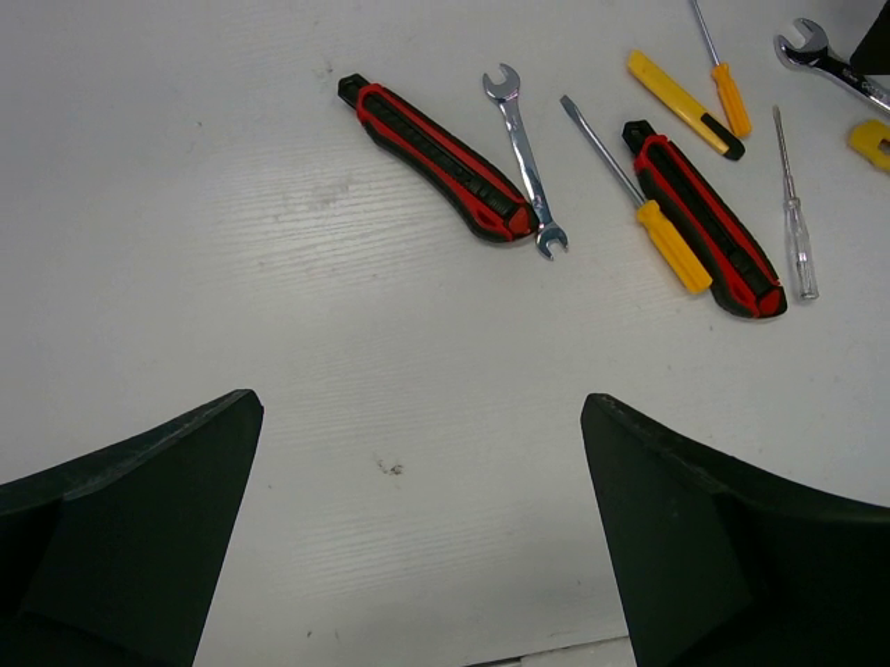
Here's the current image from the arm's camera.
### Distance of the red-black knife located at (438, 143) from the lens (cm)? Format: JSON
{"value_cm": 34.8}

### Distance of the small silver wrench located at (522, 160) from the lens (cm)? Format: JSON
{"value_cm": 36.5}

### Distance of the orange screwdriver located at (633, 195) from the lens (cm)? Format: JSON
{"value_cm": 36.4}

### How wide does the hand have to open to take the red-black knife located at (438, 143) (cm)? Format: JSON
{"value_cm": 3.2}

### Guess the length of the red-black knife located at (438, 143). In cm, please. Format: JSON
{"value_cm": 15.4}

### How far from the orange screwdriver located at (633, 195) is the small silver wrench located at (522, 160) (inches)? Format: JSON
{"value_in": 3.1}

